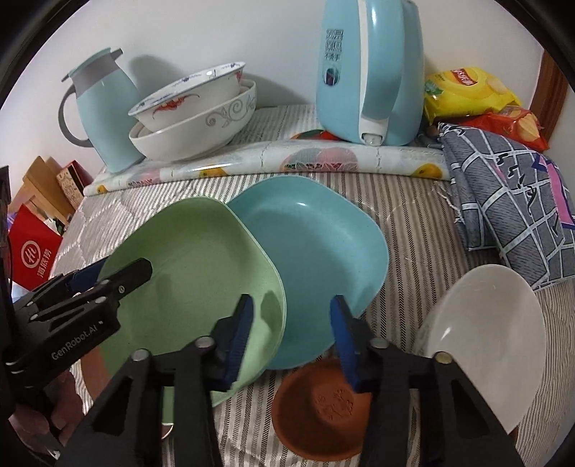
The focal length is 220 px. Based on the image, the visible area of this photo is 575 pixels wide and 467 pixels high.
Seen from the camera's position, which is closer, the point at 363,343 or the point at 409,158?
the point at 363,343

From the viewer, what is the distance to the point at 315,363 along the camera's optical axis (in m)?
0.120

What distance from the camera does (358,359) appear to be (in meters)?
0.067

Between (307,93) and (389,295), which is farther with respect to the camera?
(307,93)

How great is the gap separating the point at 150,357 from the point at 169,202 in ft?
0.737

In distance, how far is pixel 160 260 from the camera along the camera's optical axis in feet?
0.517

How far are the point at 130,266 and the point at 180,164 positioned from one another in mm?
169

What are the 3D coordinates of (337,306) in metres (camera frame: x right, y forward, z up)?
(0.022, 0.103, -0.030)

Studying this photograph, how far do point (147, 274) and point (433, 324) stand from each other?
0.640 ft

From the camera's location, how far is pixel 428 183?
212 mm

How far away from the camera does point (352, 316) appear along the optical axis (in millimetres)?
93

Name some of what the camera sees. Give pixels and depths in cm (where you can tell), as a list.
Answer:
- white bowl (492, 331)
- checked cloth (510, 190)
- blue plate (316, 259): 17.8 cm
- red bag (32, 255)
- green plate (194, 273): 15.7 cm
- small brown bowl (320, 410): 12.1 cm

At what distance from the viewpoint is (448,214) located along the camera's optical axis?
190 millimetres

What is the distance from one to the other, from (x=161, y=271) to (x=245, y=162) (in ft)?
0.472

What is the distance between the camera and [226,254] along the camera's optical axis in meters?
0.152

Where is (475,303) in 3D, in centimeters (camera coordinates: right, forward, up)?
(13.4, 11.7, -4.3)

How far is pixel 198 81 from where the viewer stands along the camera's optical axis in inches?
10.86

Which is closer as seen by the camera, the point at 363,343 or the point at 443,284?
the point at 363,343
